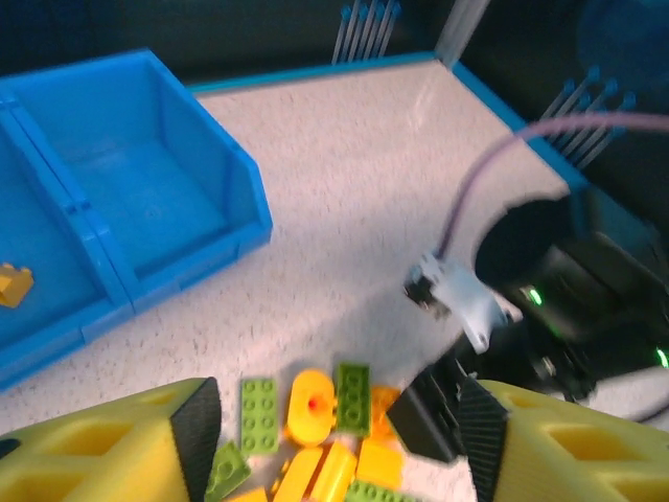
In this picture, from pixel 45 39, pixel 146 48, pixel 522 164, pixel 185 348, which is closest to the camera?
pixel 185 348

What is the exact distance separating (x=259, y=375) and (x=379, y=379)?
0.12 m

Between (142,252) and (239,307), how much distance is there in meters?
0.12

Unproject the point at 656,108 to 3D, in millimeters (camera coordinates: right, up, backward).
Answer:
(488, 215, -609)

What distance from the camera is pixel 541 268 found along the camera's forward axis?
0.634ft

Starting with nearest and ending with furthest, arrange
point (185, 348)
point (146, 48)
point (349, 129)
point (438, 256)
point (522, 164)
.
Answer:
point (438, 256) < point (185, 348) < point (146, 48) < point (349, 129) < point (522, 164)

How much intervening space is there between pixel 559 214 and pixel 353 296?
0.29 metres

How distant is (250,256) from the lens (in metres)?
0.46

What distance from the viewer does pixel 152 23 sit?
0.52 m

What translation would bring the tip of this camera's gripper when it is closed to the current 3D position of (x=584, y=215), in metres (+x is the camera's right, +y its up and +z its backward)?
(0.114, 0.050, -0.092)

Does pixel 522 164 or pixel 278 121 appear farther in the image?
pixel 522 164

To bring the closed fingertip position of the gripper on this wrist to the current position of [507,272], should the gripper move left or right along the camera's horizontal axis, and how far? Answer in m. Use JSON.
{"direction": "right", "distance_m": 0.087}

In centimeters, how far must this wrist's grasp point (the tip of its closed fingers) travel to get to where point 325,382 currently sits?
29.0

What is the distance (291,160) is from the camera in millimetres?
564

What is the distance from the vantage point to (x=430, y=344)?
452 millimetres

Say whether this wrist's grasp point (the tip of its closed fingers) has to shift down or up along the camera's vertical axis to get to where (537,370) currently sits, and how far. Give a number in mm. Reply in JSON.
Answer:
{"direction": "down", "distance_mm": 41}

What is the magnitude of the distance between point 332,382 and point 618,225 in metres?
0.29

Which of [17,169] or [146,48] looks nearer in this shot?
[17,169]

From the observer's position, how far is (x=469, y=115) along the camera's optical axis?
2.429ft

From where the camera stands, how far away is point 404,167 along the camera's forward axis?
24.11 inches

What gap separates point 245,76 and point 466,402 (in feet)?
2.23

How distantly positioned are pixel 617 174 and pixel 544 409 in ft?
2.52

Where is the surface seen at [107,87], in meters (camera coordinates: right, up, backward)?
(-0.244, 0.175, -0.431)

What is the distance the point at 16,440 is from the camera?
0.06 m

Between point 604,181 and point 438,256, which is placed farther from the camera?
point 604,181

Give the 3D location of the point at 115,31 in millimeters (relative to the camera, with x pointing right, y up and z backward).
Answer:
(-276, 275, -507)

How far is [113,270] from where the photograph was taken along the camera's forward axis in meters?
0.33
